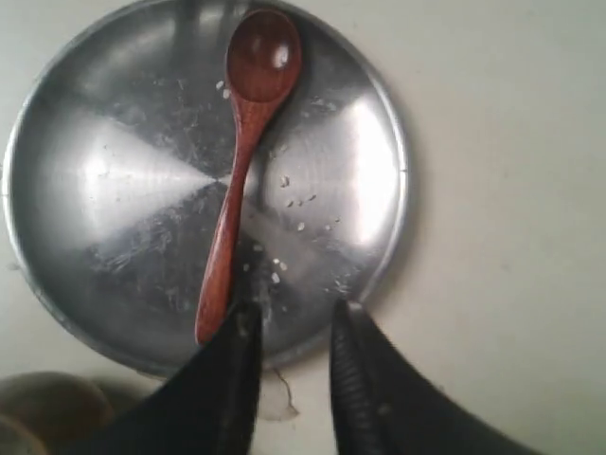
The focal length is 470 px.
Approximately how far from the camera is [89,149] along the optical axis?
233mm

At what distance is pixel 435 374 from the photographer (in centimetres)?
8.2

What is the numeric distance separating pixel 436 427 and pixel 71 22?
0.857 ft

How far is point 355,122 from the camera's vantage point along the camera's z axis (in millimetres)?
240

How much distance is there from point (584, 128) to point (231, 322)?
0.241 meters

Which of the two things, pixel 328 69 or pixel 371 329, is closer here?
pixel 371 329

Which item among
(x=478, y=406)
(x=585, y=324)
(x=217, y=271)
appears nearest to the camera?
(x=478, y=406)

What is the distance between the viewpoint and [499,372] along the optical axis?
0.239 meters

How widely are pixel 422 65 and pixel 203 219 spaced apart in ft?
0.473

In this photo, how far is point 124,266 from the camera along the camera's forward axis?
0.756 ft

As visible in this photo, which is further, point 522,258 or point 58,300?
point 522,258

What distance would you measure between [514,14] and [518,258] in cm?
13.5

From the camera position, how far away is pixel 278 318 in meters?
0.232

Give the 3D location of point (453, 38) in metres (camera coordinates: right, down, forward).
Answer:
(0.083, -0.093, 0.259)

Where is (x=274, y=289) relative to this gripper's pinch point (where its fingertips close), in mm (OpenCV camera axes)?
(-13, 9, 114)

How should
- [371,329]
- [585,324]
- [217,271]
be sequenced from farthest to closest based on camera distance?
[585,324] > [217,271] > [371,329]

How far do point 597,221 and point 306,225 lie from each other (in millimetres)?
156

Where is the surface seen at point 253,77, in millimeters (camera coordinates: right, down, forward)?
(-24, -66, 235)

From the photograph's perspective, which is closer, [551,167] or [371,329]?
[371,329]

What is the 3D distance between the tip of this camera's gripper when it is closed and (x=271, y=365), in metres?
0.117

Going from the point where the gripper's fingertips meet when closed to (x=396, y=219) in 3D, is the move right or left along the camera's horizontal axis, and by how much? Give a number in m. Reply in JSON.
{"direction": "right", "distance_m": 0.048}

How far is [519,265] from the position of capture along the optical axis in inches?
9.68

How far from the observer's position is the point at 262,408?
0.751 ft

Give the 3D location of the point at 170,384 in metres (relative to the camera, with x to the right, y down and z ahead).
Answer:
(-0.022, 0.029, 0.078)

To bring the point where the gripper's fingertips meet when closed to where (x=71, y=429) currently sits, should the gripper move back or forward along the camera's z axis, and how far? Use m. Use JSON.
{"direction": "back", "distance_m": 0.057}

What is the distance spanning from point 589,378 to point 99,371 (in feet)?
0.804

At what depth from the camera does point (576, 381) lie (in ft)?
0.790
